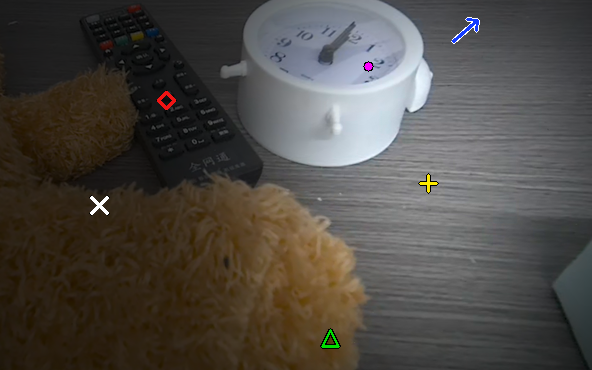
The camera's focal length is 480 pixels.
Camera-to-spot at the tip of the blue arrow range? 35.9 cm
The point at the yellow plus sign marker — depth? 25.2 cm
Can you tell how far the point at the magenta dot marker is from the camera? 25.1 cm
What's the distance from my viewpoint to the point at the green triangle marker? 11.8 cm
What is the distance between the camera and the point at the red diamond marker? 23.7 cm
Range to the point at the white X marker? 11.8 cm
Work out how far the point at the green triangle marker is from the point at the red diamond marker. 15.8 cm
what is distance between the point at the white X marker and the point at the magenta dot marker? 16.8 cm
